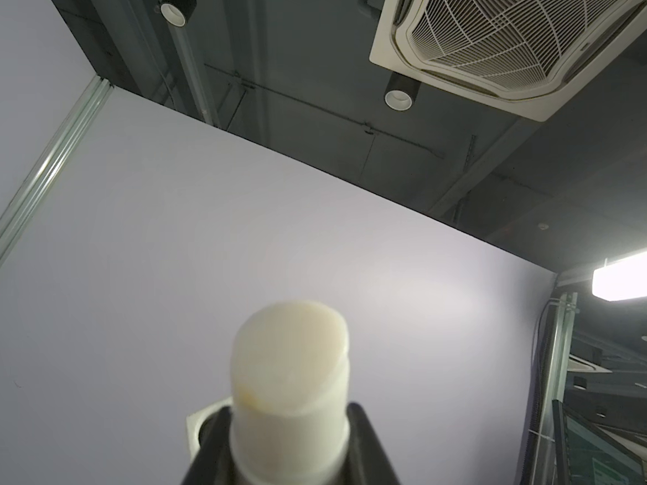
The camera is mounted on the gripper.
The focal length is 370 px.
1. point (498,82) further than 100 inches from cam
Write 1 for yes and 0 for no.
0
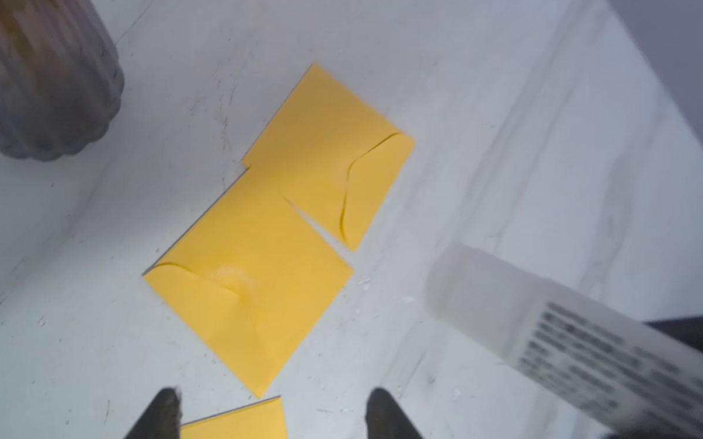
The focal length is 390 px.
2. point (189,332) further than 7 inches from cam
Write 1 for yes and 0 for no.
1
